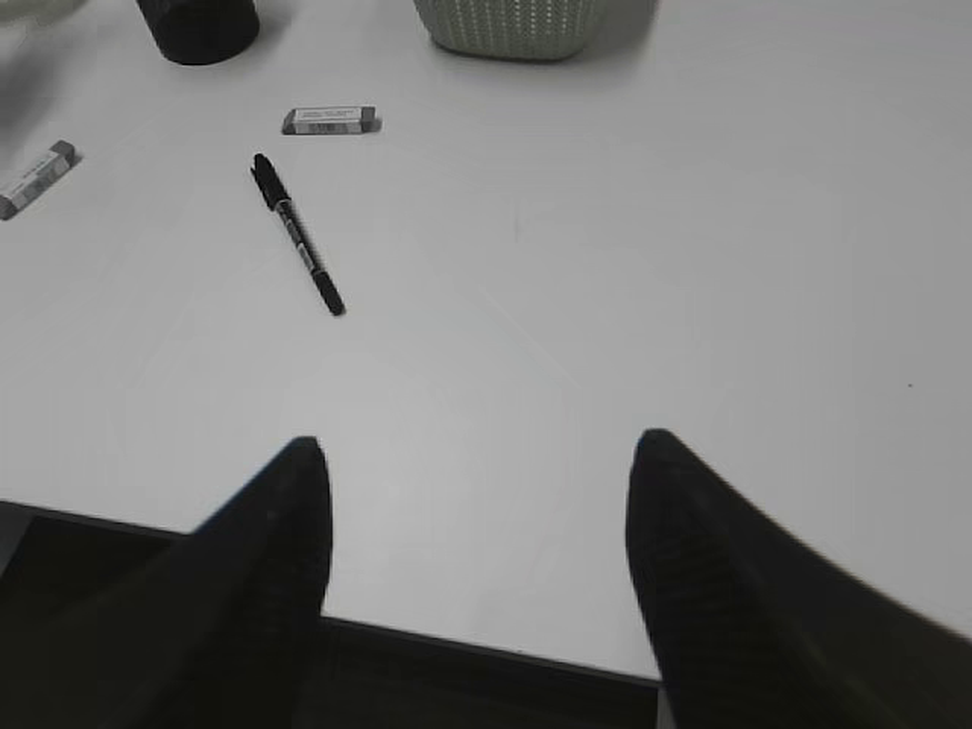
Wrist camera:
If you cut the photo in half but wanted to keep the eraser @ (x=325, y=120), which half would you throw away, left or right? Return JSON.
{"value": "right"}
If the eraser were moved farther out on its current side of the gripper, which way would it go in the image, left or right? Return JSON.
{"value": "left"}
